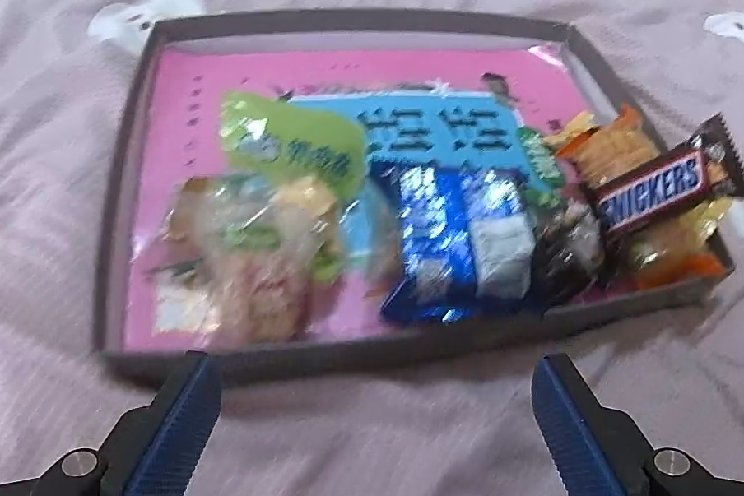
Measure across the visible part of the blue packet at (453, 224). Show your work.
True size: about 5.8 cm
Edge pixels: (449, 167), (461, 318)
Apparent size = sqrt((461 - 449)^2 + (318 - 167)^2) = 151 px
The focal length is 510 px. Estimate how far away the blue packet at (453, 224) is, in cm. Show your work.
Depth = focal length * true size / apparent size = 510 * 5.8 / 151 = 19.6 cm
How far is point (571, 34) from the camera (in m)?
0.347
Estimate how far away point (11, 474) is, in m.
0.140
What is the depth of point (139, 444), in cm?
7.5
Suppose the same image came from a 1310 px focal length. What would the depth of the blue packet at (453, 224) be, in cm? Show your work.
Depth = focal length * true size / apparent size = 1310 * 5.8 / 151 = 50.3 cm
